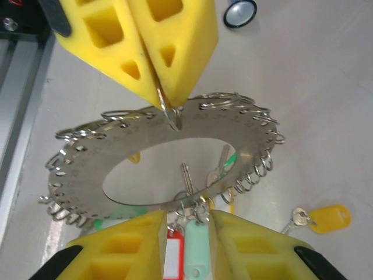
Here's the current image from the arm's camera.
claw tip to the keys at (186,177) distance (centimetres): 12
